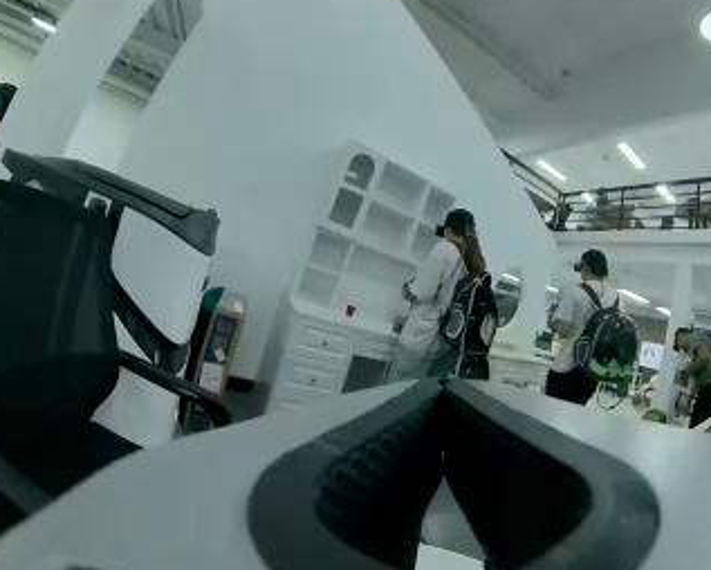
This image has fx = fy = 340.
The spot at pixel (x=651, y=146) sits 4.49 m from the camera.
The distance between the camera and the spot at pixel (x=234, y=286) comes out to 2.25 m.
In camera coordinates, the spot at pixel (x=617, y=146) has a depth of 4.78 m.
